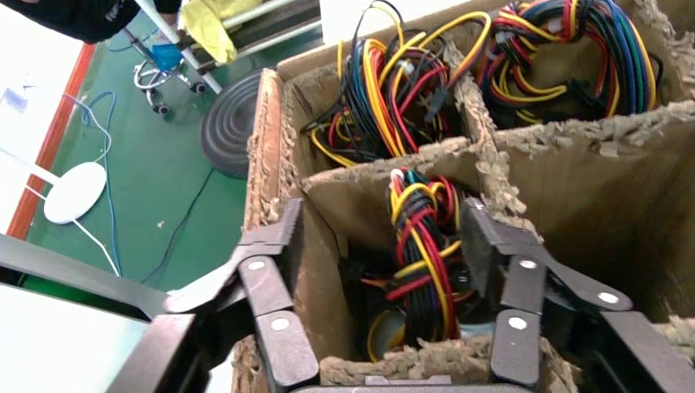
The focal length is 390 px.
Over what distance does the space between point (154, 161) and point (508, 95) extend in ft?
7.794

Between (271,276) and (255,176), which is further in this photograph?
(255,176)

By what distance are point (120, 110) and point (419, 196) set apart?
2.993m

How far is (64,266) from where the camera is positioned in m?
0.637

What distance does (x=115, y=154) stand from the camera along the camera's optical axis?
2.448 meters

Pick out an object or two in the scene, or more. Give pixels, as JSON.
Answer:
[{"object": "power supply", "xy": [417, 279]}]

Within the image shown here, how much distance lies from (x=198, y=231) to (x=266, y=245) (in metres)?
1.913

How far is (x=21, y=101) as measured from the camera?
8.762 ft

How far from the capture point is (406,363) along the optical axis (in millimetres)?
141

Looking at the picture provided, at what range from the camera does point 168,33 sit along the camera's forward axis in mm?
1420

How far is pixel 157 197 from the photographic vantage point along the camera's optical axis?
6.954ft

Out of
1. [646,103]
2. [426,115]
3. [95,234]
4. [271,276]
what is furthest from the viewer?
[95,234]

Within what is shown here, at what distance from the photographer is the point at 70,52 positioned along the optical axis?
307.7 centimetres

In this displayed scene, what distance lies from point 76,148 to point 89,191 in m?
0.473

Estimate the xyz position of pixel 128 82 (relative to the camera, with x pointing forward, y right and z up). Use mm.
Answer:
(2787, -1540, 802)

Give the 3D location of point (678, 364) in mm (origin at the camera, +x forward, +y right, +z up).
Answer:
(74, 65, -33)

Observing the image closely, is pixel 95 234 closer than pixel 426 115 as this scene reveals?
No

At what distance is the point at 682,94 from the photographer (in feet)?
0.543
